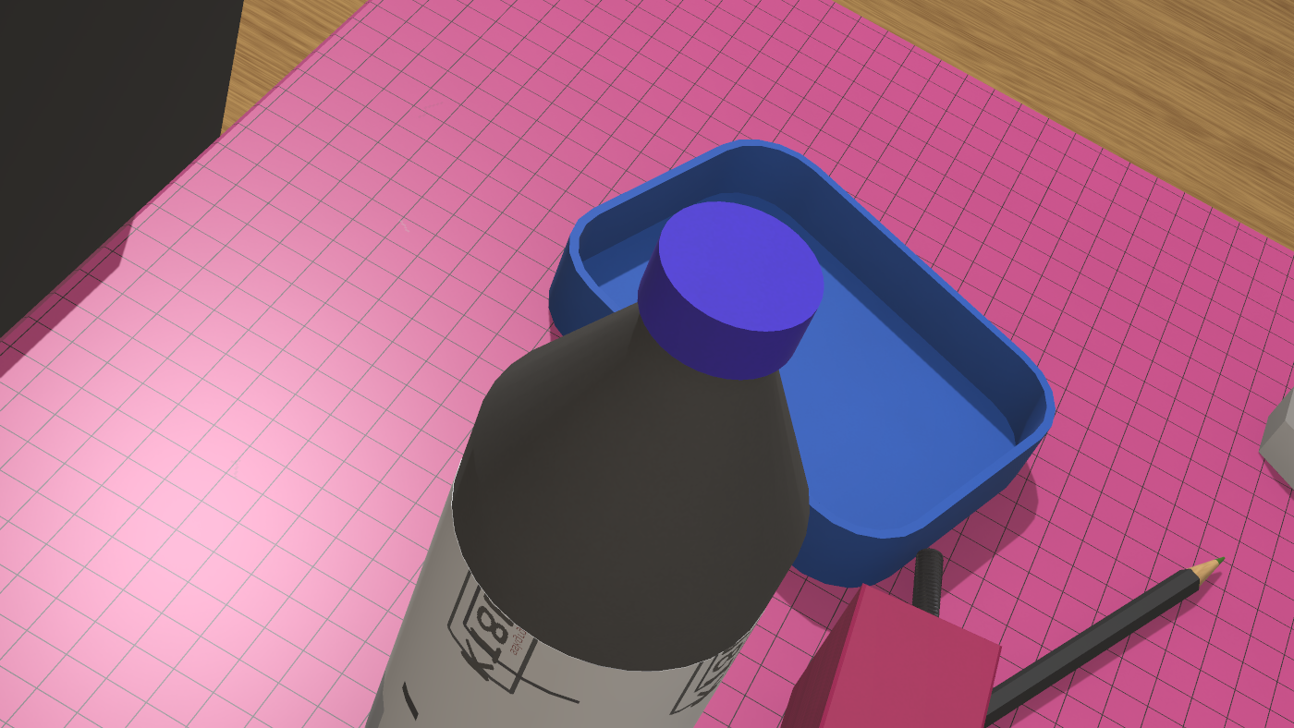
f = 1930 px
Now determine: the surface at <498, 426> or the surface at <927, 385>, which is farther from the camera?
surface at <927, 385>
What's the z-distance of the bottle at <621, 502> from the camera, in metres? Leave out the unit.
0.345
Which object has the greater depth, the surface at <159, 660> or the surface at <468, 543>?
surface at <159, 660>
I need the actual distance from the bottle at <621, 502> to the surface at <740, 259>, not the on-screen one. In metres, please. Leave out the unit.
0.049
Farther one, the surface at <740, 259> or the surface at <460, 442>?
surface at <460, 442>
